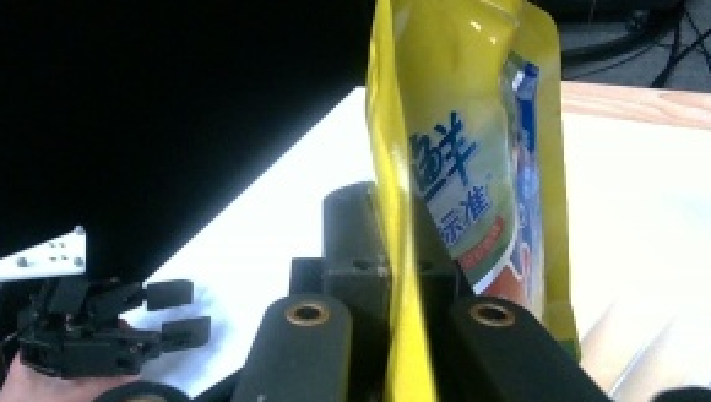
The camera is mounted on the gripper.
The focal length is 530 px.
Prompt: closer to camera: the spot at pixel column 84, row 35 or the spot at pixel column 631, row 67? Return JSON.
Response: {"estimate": "spot at pixel column 84, row 35"}

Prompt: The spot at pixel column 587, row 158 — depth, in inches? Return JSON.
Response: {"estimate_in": 16.7}

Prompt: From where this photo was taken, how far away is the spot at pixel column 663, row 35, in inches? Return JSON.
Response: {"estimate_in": 61.5}

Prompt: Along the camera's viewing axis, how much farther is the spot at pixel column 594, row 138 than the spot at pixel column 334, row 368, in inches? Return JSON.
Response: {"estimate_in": 14.7}

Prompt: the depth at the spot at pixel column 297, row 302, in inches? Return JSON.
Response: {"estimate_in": 3.0}

